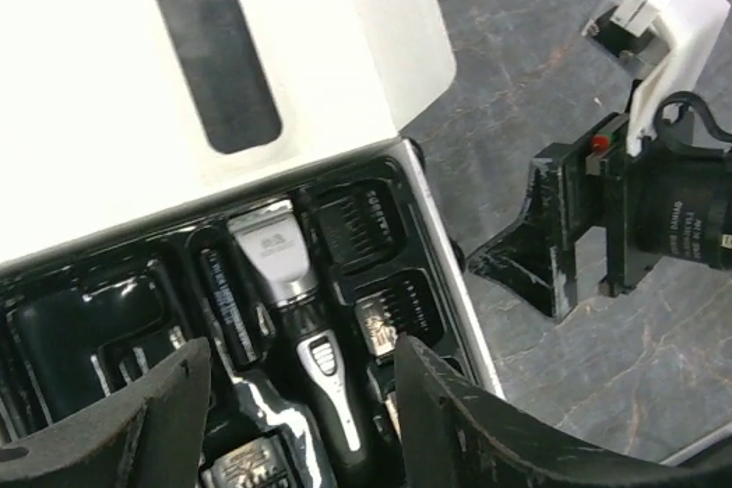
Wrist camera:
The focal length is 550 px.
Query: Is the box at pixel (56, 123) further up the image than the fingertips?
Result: yes
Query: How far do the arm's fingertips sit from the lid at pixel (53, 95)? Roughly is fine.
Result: 8 inches
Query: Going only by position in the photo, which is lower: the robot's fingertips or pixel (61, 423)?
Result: pixel (61, 423)
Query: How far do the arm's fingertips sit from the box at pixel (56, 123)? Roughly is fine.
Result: 7 inches
